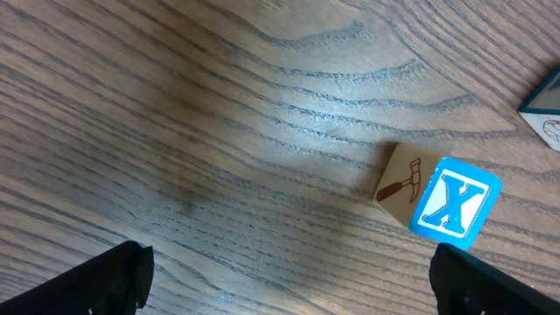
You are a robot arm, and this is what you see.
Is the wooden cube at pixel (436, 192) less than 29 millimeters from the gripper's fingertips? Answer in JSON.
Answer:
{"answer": false}
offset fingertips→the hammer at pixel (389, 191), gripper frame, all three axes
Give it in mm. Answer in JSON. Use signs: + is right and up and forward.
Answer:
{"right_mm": 48, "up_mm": 5, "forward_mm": 34}
